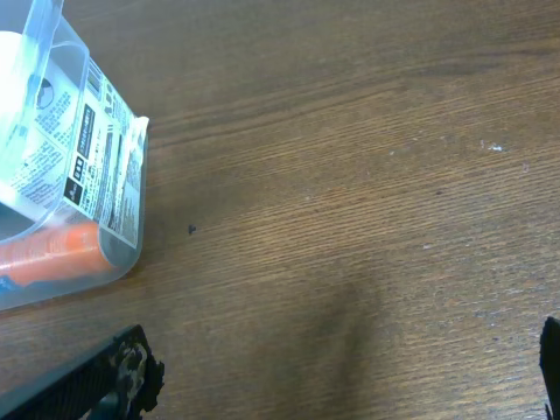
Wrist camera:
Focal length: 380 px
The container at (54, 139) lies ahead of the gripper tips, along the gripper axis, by 0.078 m.
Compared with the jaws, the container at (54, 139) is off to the left.
